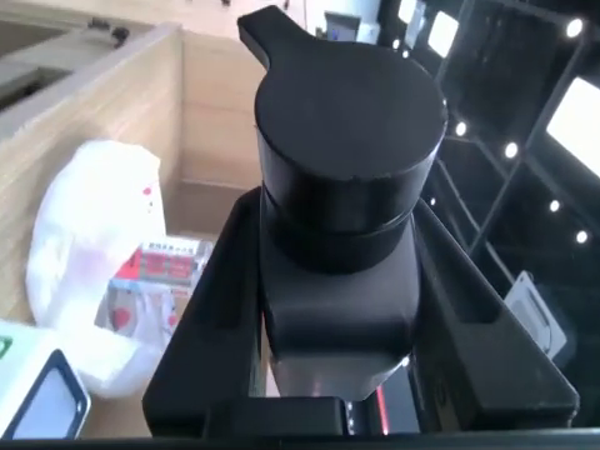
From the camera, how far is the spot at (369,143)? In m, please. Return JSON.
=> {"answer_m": 0.065}
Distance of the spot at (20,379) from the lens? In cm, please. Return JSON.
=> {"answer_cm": 27.5}
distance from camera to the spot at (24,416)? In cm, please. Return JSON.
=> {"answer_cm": 27.5}
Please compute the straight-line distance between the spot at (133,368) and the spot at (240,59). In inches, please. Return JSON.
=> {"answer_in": 23.3}
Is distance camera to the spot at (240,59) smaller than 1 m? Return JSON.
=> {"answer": true}
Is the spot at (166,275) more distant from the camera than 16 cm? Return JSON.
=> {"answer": true}
